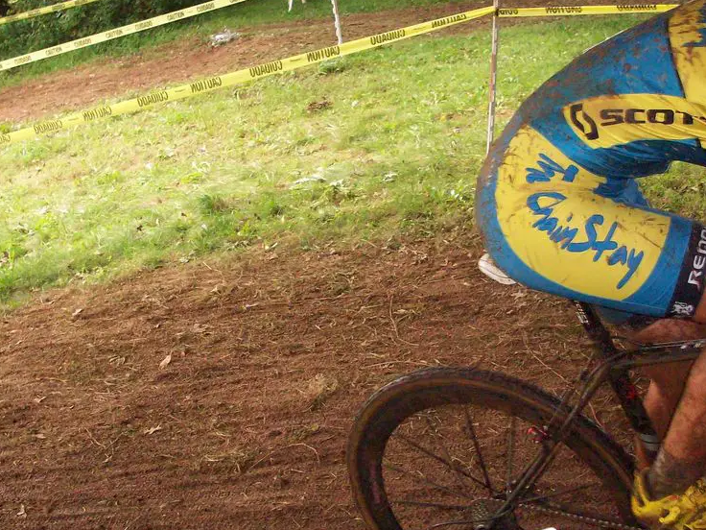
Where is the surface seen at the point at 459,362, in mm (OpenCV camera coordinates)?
(548, 501, 4244)

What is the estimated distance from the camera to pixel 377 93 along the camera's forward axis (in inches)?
362

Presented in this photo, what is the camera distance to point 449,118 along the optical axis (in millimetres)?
8023

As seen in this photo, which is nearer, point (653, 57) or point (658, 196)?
point (653, 57)

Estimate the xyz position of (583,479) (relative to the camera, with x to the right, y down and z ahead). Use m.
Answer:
(0.87, 0.81, 3.14)

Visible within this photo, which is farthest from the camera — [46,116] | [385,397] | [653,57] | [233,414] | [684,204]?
[46,116]

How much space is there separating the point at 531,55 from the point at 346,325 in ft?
18.8

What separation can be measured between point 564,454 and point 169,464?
1934mm

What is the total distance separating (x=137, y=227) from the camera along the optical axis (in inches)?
264

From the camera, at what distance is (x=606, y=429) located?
366cm

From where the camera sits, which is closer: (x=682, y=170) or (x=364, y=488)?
(x=364, y=488)

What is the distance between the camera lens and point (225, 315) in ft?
16.9

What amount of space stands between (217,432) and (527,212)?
93.9 inches

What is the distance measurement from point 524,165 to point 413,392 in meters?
0.73

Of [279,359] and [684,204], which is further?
[684,204]

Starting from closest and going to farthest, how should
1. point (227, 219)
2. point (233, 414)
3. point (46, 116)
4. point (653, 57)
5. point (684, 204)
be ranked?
point (653, 57) < point (233, 414) < point (684, 204) < point (227, 219) < point (46, 116)

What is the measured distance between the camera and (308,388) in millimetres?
4249

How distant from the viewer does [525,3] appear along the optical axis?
12.3 m

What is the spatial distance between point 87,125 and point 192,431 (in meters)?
7.24

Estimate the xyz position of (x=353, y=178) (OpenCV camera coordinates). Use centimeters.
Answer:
(0, -73, 694)

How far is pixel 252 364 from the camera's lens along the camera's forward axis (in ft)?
15.0

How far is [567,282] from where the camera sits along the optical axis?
2116 millimetres

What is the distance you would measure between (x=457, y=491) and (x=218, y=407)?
1724 millimetres
